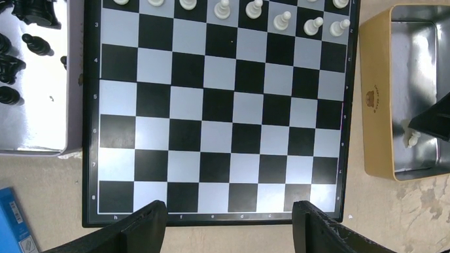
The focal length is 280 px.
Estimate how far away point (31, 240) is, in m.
0.265
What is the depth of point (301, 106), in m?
0.309
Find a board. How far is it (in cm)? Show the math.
Pixel: (219, 95)
Endpoints: (86, 113), (350, 113)
Size in the image = 350 - 86 = 264 px
Actual size ~ 27.6 cm
Distance = focal length * actual size / size in the image = 280 * 27.6 / 264 = 29.3 cm
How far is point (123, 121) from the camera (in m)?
0.266
